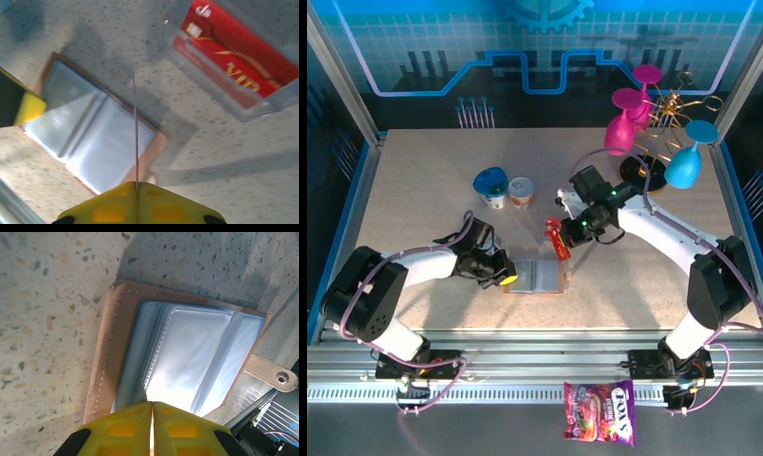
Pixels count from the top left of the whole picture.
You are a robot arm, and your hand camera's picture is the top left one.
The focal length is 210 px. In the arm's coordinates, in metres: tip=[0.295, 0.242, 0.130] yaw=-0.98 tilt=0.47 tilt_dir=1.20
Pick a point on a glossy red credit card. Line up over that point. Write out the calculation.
Glossy red credit card: pixel (236, 65)
Spot straight below the gripper: (171, 141)
Offset right in the picture ≈ 0.052 m
Offset up in the picture ≈ 0.066 m
Picture right, in the arm's axes = (cos(yaw), sin(yaw)) = (cos(-0.98), sin(-0.98)) = (0.557, -0.830)
Picture up, in the arm's axes = (-sin(yaw), cos(yaw)) = (0.830, 0.557)
Move = offset right × picture right + offset up × picture up = 0.052 × (0.557, -0.830) + 0.066 × (0.830, 0.557) = (0.084, -0.006) m
Goal = tip + move = (0.295, 0.242) + (0.084, -0.006) = (0.379, 0.236) m
Distance to move = √(0.084² + (-0.006)²) = 0.084 m
Lined up already (within 0.02 m)? 0.084 ≥ 0.02, so no
